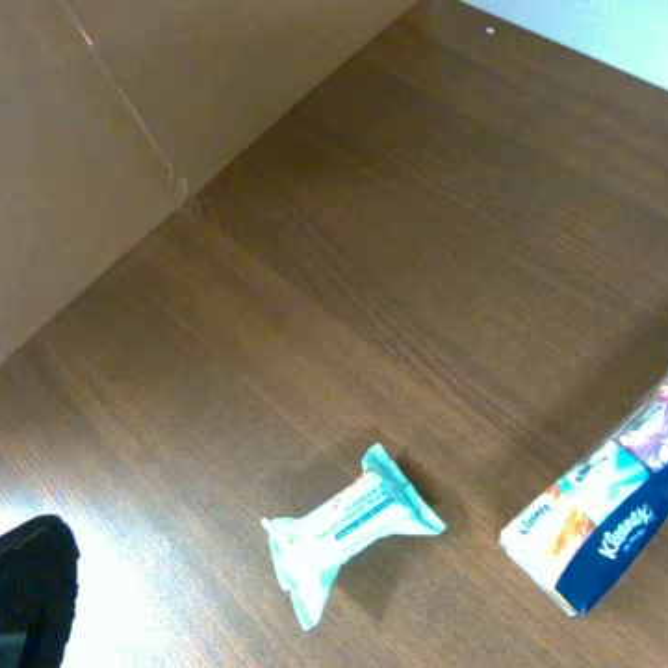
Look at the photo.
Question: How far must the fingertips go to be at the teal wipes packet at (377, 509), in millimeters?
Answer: My estimate: 355 mm.

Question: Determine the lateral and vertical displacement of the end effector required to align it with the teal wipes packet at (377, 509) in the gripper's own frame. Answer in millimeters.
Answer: Shift 26 mm left and 234 mm down.

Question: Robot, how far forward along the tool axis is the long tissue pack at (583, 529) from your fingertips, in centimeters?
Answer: That'd be 23.4 cm.

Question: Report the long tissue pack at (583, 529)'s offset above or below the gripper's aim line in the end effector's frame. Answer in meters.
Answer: It's 0.222 m down in the gripper's frame.

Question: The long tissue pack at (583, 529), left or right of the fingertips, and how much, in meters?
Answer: Maybe 0.114 m right.

